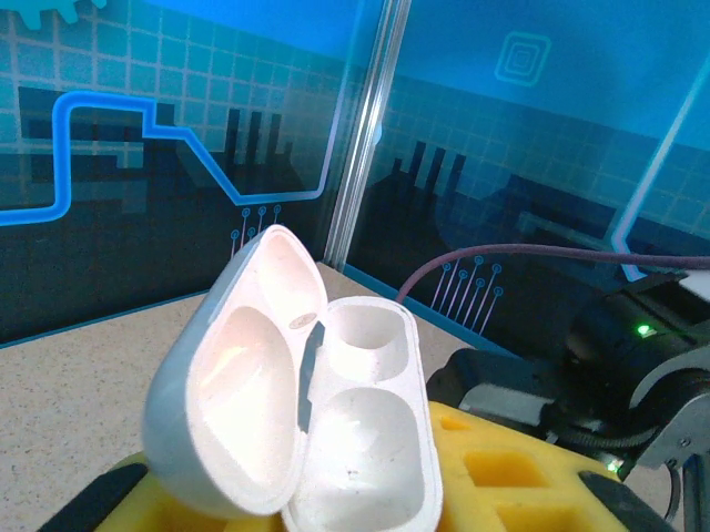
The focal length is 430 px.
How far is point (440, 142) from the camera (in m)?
0.81
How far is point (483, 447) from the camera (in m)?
0.07
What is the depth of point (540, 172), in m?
0.71
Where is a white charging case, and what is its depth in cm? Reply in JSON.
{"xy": [286, 407], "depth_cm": 6.2}
